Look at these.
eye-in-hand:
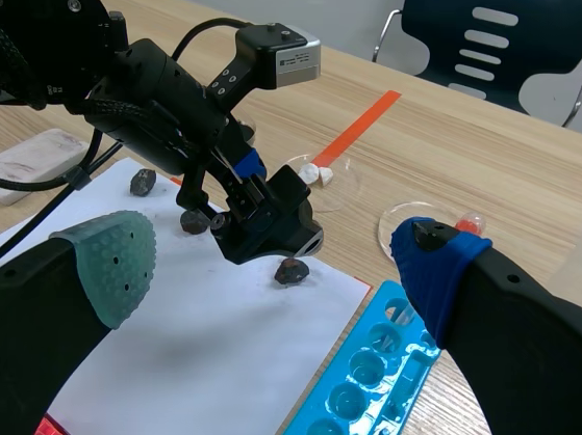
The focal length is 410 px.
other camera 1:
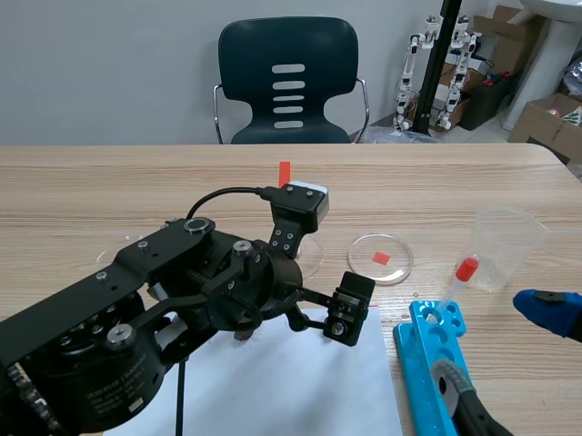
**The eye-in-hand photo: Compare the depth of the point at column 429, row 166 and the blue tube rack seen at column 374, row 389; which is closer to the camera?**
blue tube rack seen at column 374, row 389

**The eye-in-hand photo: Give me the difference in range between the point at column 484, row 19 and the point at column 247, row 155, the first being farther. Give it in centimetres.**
65.1

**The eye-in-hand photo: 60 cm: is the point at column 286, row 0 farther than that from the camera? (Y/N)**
Y

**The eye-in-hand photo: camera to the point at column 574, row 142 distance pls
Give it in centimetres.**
50.6

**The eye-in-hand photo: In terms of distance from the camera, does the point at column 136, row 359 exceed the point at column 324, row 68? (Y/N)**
N

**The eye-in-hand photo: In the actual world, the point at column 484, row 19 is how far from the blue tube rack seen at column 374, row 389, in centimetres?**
105.5

